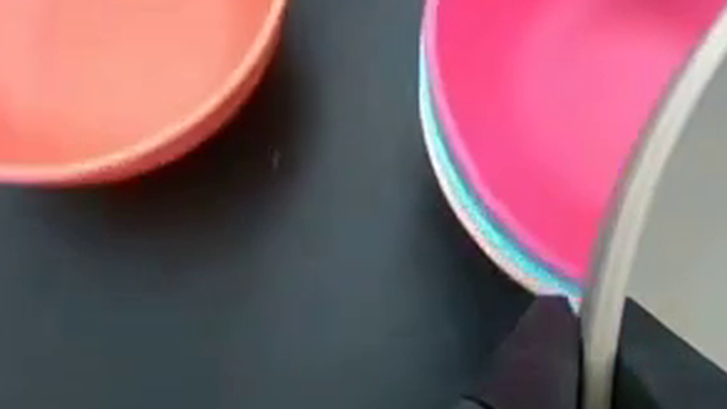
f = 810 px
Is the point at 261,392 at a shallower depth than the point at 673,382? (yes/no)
no

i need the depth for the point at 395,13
approx. 32.8 cm

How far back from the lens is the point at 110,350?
approx. 30.5 cm

